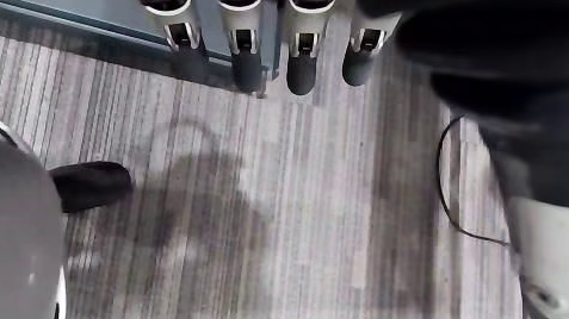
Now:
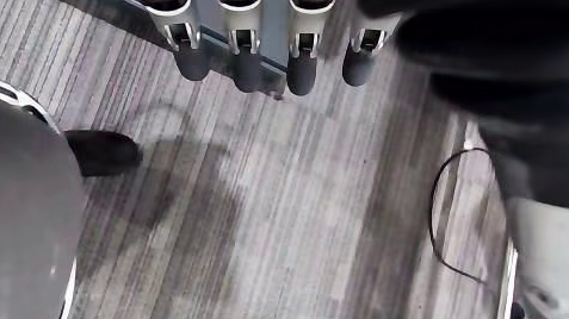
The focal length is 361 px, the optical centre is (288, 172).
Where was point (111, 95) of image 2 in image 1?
[93, 125]
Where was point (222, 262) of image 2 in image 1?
[235, 271]
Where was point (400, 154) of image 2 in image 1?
[396, 130]
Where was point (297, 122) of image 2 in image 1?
[285, 117]
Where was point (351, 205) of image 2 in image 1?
[355, 190]
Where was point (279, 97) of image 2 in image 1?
[262, 95]
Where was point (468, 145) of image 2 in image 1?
hidden
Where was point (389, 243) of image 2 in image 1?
[402, 221]
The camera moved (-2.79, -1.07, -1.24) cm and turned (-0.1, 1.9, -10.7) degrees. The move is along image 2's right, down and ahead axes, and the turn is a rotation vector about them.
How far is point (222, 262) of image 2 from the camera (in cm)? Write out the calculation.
Match in image 1: (235, 271)
Lens distortion: small
Without the rotation = (235, 271) rotated by (0.1, -1.9, 10.7) degrees = (205, 258)
Shift in x = 205 - 222 = -17 px
Pixels from centre = 205 - 288 = -83 px
Depth = (focal length * move right - pixels from centre * move ahead) / shift = (361 * (-2.79) - (-83) * (-1.24)) / (-17) = (-1007.19 - 102.92) / (-17) = -1110.11 / (-17) = 65.3 cm
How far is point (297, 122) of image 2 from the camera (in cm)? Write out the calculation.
Match in image 1: (285, 117)
Lens distortion: small
Without the rotation = (285, 117) rotated by (0.1, -1.9, 10.7) degrees = (283, 116)
Shift in x = 283 - 297 = -14 px
Pixels from centre = 283 - 288 = -5 px
Depth = (focal length * move right - pixels from centre * move ahead) / shift = (361 * (-2.79) - (-5) * (-1.24)) / (-14) = (-1007.19 - 6.2) / (-14) = -1013.39 / (-14) = 72.4 cm
